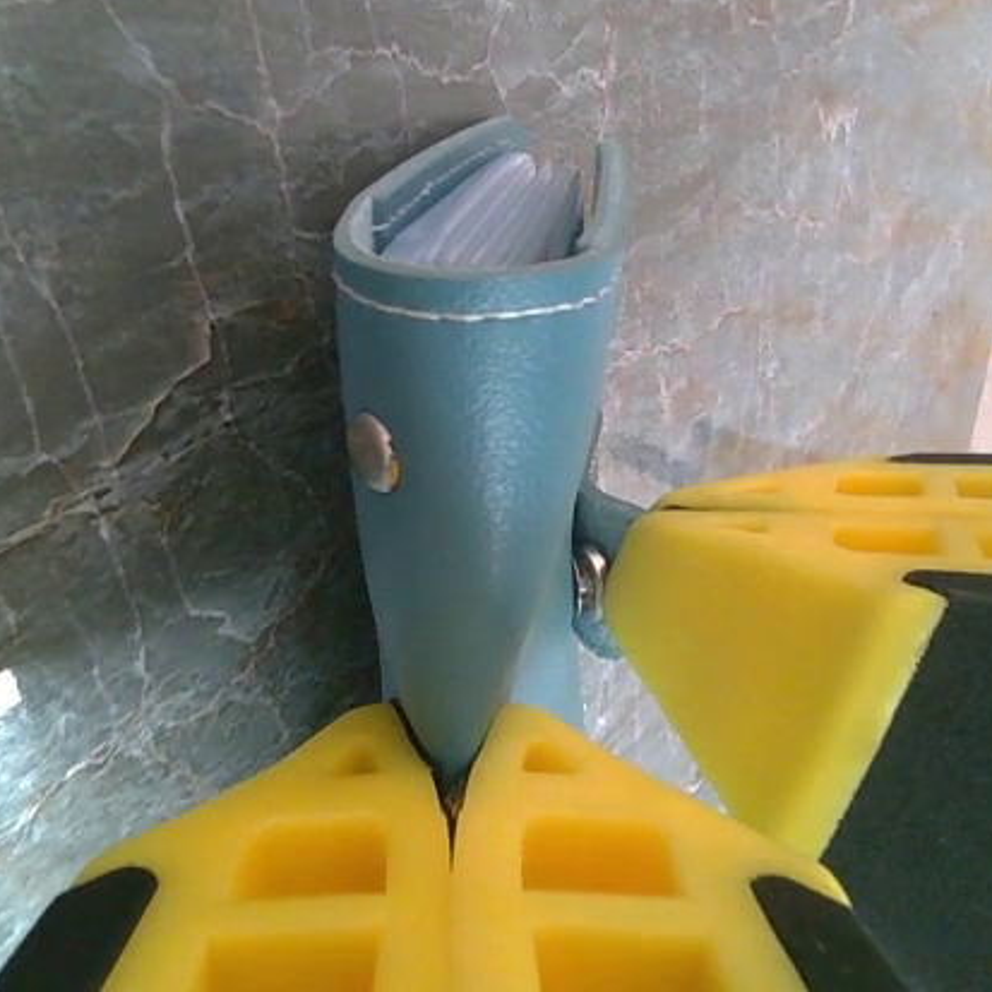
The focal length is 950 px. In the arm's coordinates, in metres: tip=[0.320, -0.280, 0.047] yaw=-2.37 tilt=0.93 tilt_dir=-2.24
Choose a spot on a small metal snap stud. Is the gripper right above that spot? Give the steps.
Small metal snap stud: at (375, 455)
Going straight down, the gripper lands at: (214, 648)
Gap right in the picture ~ -0.006 m, ignoring height (the point only appears right of the landing spot because of the viewpoint)
Gap up in the picture ~ 0.035 m
Picture right, in the arm's axes = (cos(yaw), sin(yaw)) = (cos(-2.37), sin(-2.37)) = (-0.717, -0.697)
Picture up, in the arm's axes = (-sin(yaw), cos(yaw)) = (0.697, -0.717)
Move = gap right * picture right + gap up * picture up = -0.006 * (-0.717, -0.697) + 0.035 * (0.697, -0.717) = (0.029, -0.021) m
New position = tip + move = (0.320, -0.280) + (0.029, -0.021) = (0.349, -0.301) m
Distance to move = sqrt(0.029**2 + (-0.021)**2) = 0.036 m
Lined up (within 0.02 m)? 0.036 >= 0.02, so no
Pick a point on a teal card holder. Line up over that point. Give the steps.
Teal card holder: at (462, 476)
Going straight down, the gripper lands at: (214, 648)
Gap right in the picture ~ -0.003 m
Gap up in the picture ~ 0.034 m
Picture right, in the arm's axes = (cos(yaw), sin(yaw)) = (cos(-2.37), sin(-2.37)) = (-0.717, -0.697)
Picture up, in the arm's axes = (-sin(yaw), cos(yaw)) = (0.697, -0.717)
Move = gap right * picture right + gap up * picture up = -0.003 * (-0.717, -0.697) + 0.034 * (0.697, -0.717) = (0.026, -0.022) m
New position = tip + move = (0.320, -0.280) + (0.026, -0.022) = (0.346, -0.302) m
Distance to move = sqrt(0.026**2 + (-0.022)**2) = 0.034 m
Lined up already (within 0.02 m)? 0.034 >= 0.02, so no
